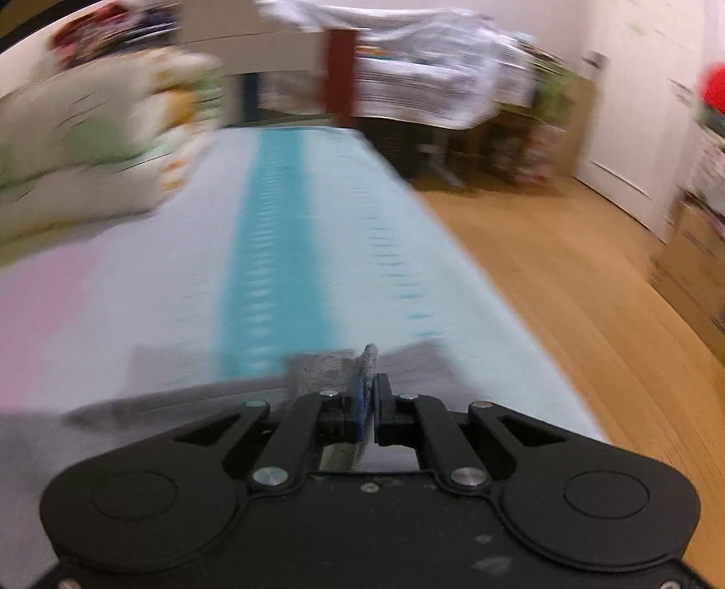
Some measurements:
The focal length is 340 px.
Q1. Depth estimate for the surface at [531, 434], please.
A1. It's roughly 7.2 cm from the lens.

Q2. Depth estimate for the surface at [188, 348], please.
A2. It's roughly 27.4 cm from the lens.

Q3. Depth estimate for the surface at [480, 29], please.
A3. It's roughly 134.9 cm from the lens.

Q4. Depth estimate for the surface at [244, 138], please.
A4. It's roughly 77.7 cm from the lens.

